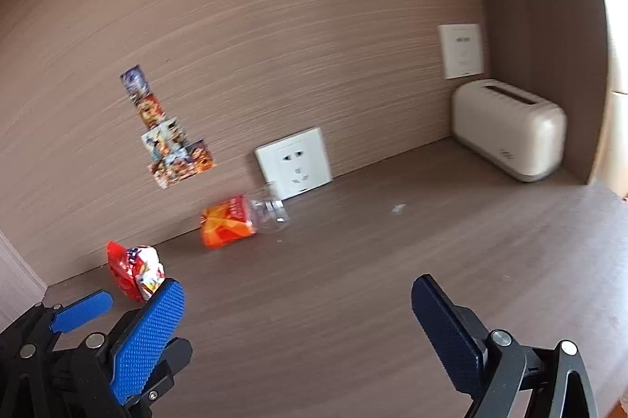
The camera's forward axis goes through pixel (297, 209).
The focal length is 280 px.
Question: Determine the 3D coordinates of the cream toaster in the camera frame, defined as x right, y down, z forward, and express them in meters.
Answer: (0.266, -0.093, 0.274)

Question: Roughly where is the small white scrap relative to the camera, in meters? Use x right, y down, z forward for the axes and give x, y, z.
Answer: (0.120, 0.006, 0.321)

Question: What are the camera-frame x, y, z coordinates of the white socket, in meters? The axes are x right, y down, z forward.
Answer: (-0.005, -0.052, 0.368)

